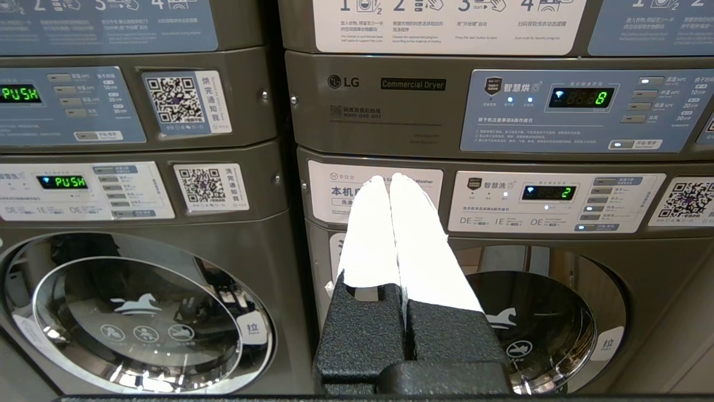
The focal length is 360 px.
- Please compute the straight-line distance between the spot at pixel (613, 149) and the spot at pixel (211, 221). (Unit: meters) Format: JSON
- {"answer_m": 0.594}
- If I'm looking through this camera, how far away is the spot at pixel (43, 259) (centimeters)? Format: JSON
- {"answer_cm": 64.8}
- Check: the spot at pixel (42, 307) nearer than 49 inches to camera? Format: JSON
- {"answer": true}
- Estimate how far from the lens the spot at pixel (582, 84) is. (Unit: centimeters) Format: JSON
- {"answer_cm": 41.3}
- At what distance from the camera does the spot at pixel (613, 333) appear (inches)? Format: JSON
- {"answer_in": 27.5}
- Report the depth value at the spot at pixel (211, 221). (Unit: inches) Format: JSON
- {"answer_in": 23.6}
